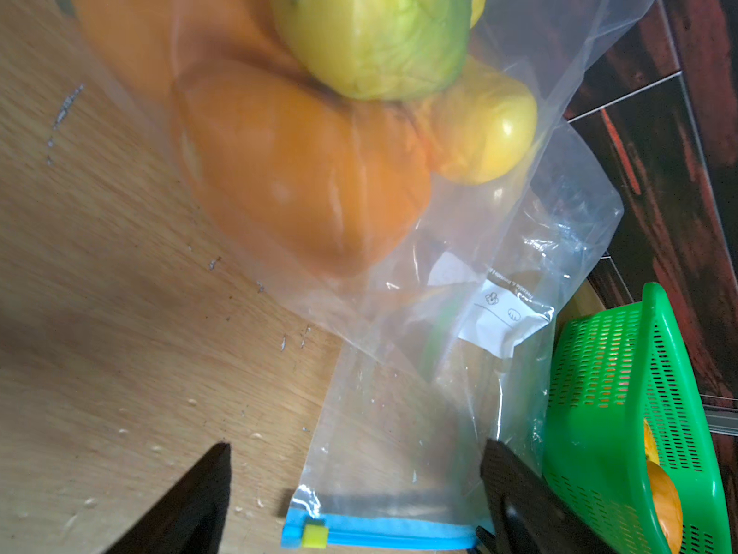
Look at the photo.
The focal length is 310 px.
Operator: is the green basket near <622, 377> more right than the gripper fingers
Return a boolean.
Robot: True
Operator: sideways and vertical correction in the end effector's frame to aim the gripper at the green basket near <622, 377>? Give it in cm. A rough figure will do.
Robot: Right by 24 centimetres, then down by 11 centimetres
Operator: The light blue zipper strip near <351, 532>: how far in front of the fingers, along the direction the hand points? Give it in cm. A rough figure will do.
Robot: Roughly 4 centimetres
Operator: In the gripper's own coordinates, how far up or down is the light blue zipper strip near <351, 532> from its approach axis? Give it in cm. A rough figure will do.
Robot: Down by 12 centimetres
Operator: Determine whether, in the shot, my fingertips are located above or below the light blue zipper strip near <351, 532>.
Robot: Above
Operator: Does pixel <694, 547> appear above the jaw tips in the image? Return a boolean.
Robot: False
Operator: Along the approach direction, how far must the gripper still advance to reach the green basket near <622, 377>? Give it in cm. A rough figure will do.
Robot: Roughly 14 centimetres
